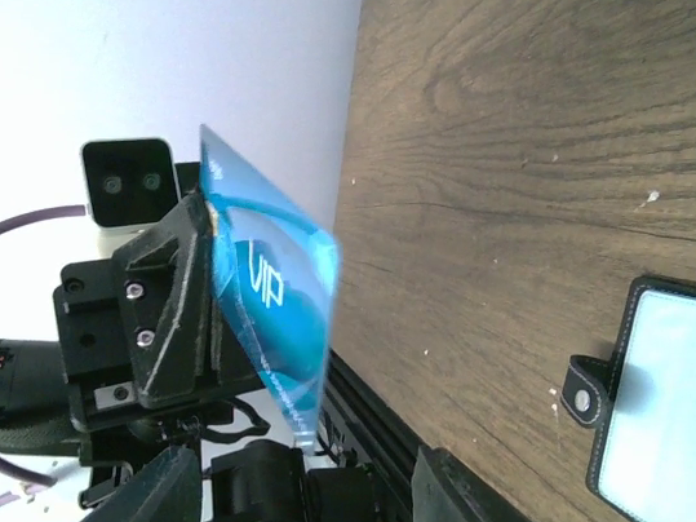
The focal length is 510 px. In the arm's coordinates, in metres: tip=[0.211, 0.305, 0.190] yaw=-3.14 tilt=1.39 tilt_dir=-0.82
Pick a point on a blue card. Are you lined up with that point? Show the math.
Blue card: at (274, 257)
Spot straight below the gripper: right of the picture
Offset right in the picture ≈ -0.010 m
Offset up in the picture ≈ 0.050 m
Picture right, in the arm's axes = (cos(yaw), sin(yaw)) = (cos(-3.14), sin(-3.14)) = (-1.000, -0.002)
Picture up, in the arm's axes = (-sin(yaw), cos(yaw)) = (0.002, -1.000)
Move = offset right · picture right + offset up · picture up = -0.010 · (-1.000, -0.002) + 0.050 · (0.002, -1.000) = (0.010, -0.050) m
New position = tip + move = (0.211, 0.305) + (0.010, -0.050) = (0.221, 0.255) m
Length of the move = √(0.010² + (-0.050)²) = 0.051 m
Lined up (within 0.02 m)? 0.051 ≥ 0.02, so no
